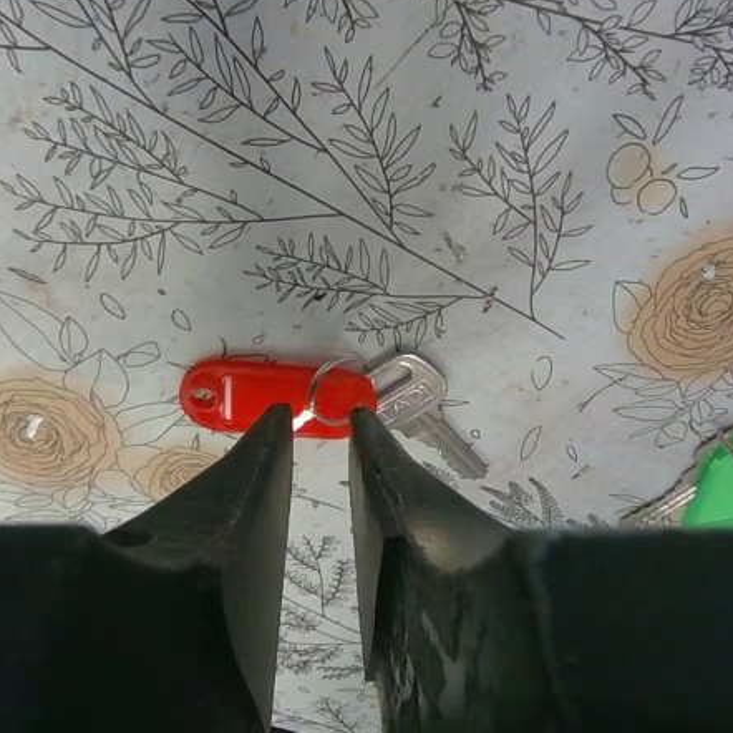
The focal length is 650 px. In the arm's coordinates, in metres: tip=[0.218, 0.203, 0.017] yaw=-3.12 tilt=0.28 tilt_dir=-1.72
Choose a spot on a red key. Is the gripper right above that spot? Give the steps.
Red key: pixel (261, 395)
Spot straight below the gripper: (318, 400)
Error right in the image ≈ -0.014 m
Error up in the image ≈ 0.001 m
Image right, in the arm's axes = (cos(yaw), sin(yaw)) = (cos(-3.12), sin(-3.12)) = (-1.000, -0.022)
Image up, in the arm's axes = (-sin(yaw), cos(yaw)) = (0.022, -1.000)
Move = error right * image right + error up * image up = -0.014 * (-1.000, -0.022) + 0.001 * (0.022, -1.000) = (0.014, -0.001) m
Target = tip + move = (0.218, 0.203) + (0.014, -0.001) = (0.232, 0.202) m
Distance to move = sqrt(0.014^2 + (-0.001)^2) = 0.014 m
Lined up (within 0.02 m)? 0.014 < 0.02, so yes
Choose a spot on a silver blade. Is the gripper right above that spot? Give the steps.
Silver blade: pixel (420, 405)
Spot straight below the gripper: (318, 400)
Error right in the image ≈ 0.026 m
Error up in the image ≈ -0.007 m
Image right, in the arm's axes = (cos(yaw), sin(yaw)) = (cos(-3.12), sin(-3.12)) = (-1.000, -0.022)
Image up, in the arm's axes = (-sin(yaw), cos(yaw)) = (0.022, -1.000)
Move = error right * image right + error up * image up = 0.026 * (-1.000, -0.022) + (-0.007) * (0.022, -1.000) = (-0.026, 0.006) m
Target = tip + move = (0.218, 0.203) + (-0.026, 0.006) = (0.192, 0.209) m
Distance to move = sqrt((-0.026)^2 + 0.006^2) = 0.027 m
Lined up (within 0.02 m)? 0.027 >= 0.02, so no
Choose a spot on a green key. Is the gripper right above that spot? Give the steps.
Green key: pixel (730, 480)
Spot straight below the gripper: (318, 400)
Error right in the image ≈ 0.116 m
Error up in the image ≈ -0.037 m
Image right, in the arm's axes = (cos(yaw), sin(yaw)) = (cos(-3.12), sin(-3.12)) = (-1.000, -0.022)
Image up, in the arm's axes = (-sin(yaw), cos(yaw)) = (0.022, -1.000)
Move = error right * image right + error up * image up = 0.116 * (-1.000, -0.022) + (-0.037) * (0.022, -1.000) = (-0.117, 0.034) m
Target = tip + move = (0.218, 0.203) + (-0.117, 0.034) = (0.101, 0.237) m
Distance to move = sqrt((-0.117)^2 + 0.034^2) = 0.122 m
Lined up (within 0.02 m)? 0.122 >= 0.02, so no
